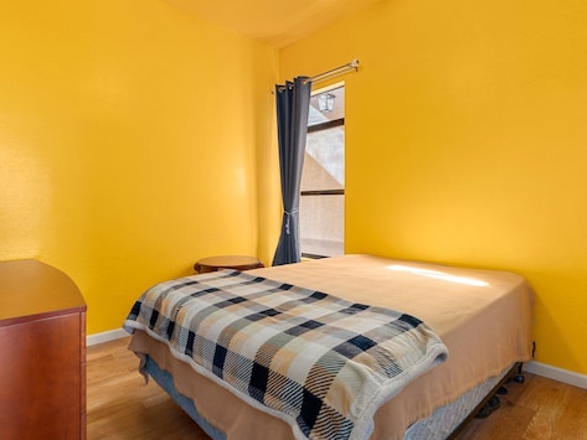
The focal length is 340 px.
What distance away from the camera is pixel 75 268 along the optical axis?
8.33 feet

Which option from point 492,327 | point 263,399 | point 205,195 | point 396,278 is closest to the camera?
point 263,399

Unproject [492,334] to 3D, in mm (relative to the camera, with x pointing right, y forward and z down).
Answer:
(914, 1585, 522)

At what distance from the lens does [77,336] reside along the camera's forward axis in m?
1.25

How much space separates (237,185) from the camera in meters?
3.48

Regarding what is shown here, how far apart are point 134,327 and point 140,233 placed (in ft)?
4.15

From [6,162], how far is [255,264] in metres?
1.87

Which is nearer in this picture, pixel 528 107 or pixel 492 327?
pixel 492 327

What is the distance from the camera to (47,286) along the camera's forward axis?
1.53 m

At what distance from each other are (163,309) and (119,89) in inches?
77.5

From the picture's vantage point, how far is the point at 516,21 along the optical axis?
6.92ft

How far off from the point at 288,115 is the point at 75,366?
2.82 m

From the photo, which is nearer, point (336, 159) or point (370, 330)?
point (370, 330)

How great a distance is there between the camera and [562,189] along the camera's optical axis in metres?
1.99

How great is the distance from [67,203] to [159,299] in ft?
4.48

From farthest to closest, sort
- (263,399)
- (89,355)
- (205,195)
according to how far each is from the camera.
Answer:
1. (205,195)
2. (89,355)
3. (263,399)

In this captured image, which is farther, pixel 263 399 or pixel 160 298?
pixel 160 298

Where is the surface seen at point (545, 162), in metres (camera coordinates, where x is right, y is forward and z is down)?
(1.53, 2.04, -0.35)

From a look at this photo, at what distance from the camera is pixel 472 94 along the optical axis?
232 centimetres

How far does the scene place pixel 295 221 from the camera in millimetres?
3447

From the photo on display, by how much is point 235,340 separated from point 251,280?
0.68m

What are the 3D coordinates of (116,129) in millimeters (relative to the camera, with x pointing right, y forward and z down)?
(-1410, 2692, -725)

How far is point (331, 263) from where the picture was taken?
8.21 feet
